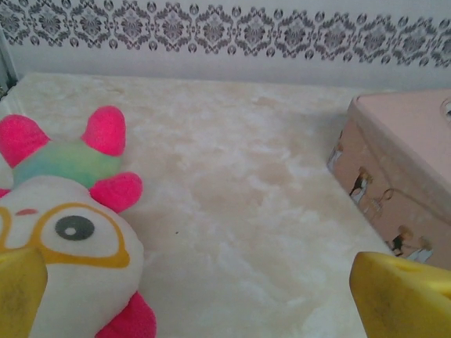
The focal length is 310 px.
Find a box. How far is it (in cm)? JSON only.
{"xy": [389, 160], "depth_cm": 25.5}
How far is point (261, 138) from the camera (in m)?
0.377
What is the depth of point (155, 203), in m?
0.296
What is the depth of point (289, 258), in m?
0.257
